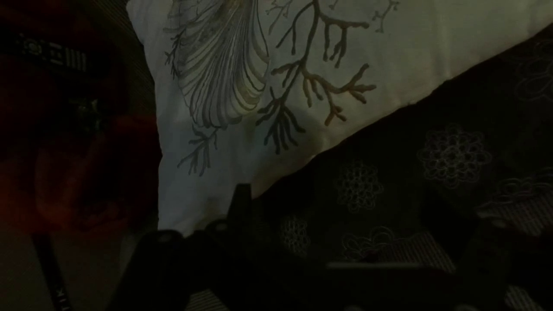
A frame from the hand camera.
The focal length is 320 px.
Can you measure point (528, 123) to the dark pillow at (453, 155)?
I get 0.055 m.
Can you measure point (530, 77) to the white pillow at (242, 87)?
I get 0.227 m.
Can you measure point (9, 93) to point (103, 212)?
I get 0.263 m.
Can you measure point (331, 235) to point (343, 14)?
I get 0.216 m.
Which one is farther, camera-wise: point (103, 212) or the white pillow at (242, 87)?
Point (103, 212) sits farther back.
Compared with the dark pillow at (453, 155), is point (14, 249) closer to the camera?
no
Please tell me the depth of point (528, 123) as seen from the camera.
I'd say 0.242 m.
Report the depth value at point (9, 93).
0.528 m.
